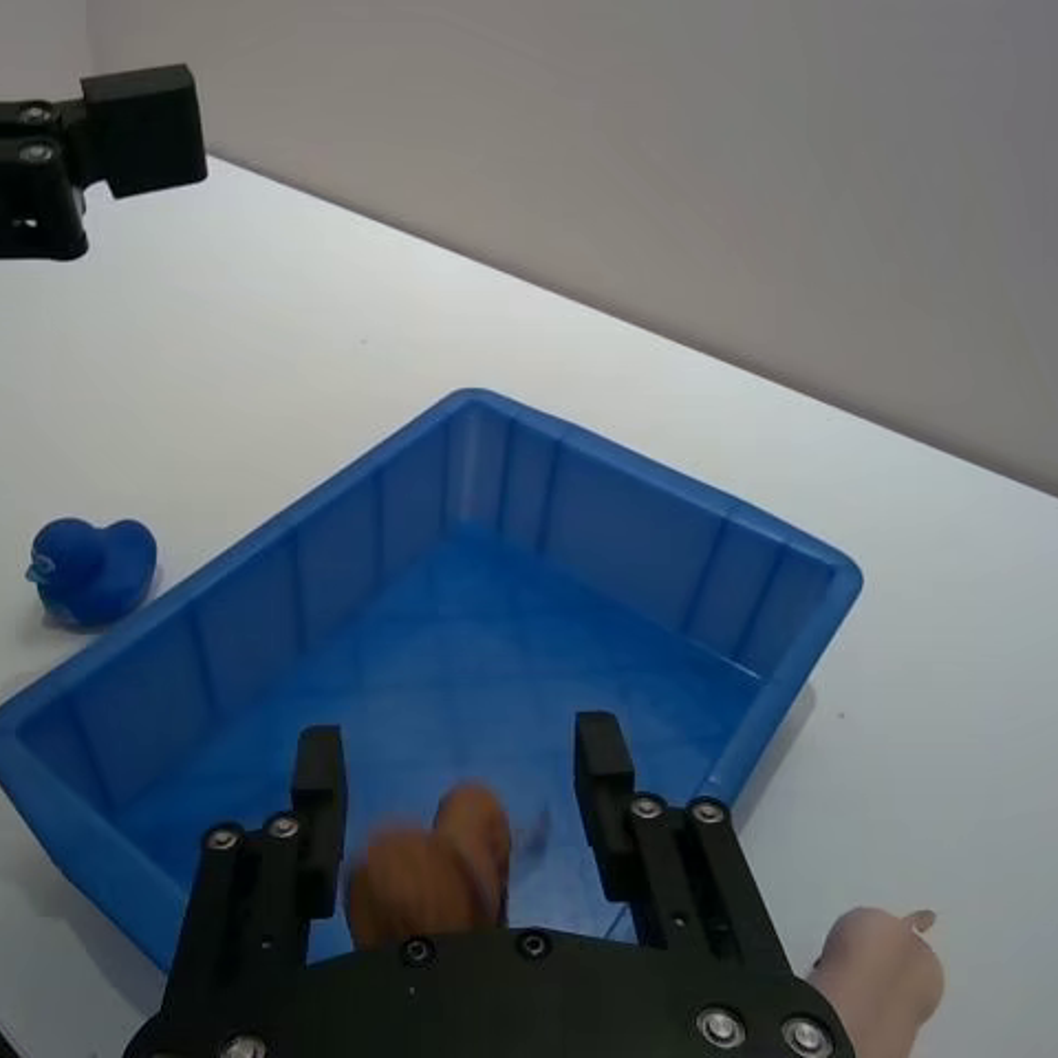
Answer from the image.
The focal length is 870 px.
Is the deep blue doll at (87, 569) more than 90 millimeters in width? (Y/N)
=> N
Please report the distance between the lens and the peach-pink doll at (871, 970).
=> Depth: 229 millimeters.
